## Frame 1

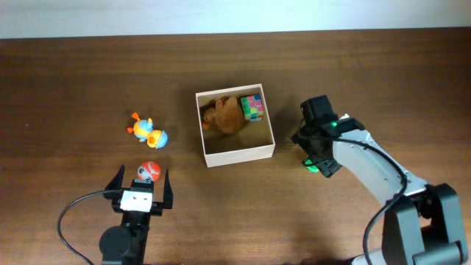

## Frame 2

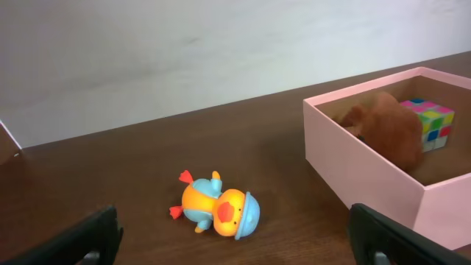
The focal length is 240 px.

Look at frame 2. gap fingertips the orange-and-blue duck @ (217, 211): 18.7 cm
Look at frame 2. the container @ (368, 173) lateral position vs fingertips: right: 13.0 cm
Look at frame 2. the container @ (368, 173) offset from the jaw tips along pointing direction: 12.2 cm
